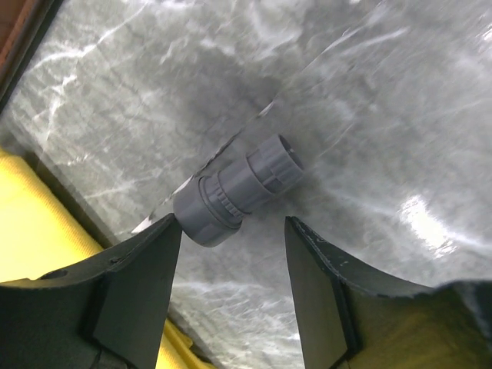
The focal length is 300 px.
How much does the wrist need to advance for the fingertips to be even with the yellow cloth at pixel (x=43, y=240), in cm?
0.8 centimeters.
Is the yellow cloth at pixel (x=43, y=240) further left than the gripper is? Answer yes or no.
Yes.
